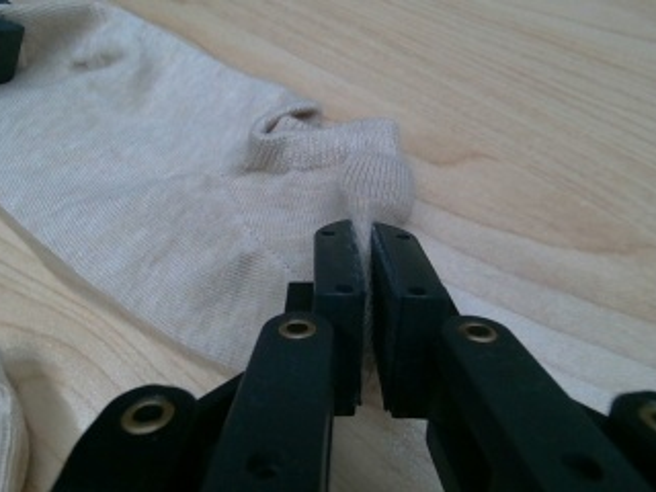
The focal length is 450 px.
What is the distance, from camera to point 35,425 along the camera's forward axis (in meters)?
0.100

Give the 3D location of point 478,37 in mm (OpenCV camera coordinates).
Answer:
(56, -78, 165)

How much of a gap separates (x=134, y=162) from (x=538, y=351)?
116 millimetres

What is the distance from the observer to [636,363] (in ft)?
0.348

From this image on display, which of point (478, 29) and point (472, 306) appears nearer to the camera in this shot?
point (472, 306)

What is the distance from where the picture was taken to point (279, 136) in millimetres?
116

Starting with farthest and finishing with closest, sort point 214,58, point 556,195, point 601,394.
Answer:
point 214,58, point 556,195, point 601,394

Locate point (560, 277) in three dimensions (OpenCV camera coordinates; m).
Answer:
(0.061, 0.008, 0.117)

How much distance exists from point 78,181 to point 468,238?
0.106 m

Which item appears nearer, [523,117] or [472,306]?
[472,306]

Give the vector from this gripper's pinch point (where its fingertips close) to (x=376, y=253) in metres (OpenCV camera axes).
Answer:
(0.002, -0.005, -0.021)

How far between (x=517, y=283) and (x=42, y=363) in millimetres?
121

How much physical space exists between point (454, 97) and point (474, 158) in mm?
27

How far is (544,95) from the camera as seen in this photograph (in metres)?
0.150

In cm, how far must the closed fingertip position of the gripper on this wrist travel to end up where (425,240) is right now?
2.2

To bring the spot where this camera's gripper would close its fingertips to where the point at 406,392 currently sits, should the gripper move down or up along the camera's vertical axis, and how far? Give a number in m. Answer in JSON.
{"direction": "down", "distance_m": 0.019}

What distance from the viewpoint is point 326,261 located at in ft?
0.276

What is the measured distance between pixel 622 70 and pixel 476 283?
105 millimetres

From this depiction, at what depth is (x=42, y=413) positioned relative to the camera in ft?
0.333

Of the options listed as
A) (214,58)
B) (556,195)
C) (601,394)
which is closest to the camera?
(601,394)

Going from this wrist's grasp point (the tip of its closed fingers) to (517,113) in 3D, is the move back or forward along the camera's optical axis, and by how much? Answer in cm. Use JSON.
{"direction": "forward", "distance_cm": 3.4}

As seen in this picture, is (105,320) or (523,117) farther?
(523,117)

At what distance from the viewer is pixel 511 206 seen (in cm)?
12.8

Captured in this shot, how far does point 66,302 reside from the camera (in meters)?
0.115

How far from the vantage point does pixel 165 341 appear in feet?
0.323

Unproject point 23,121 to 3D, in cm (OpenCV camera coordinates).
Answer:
(-9.3, -3.8, 13.4)

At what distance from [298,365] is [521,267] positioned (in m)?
0.080
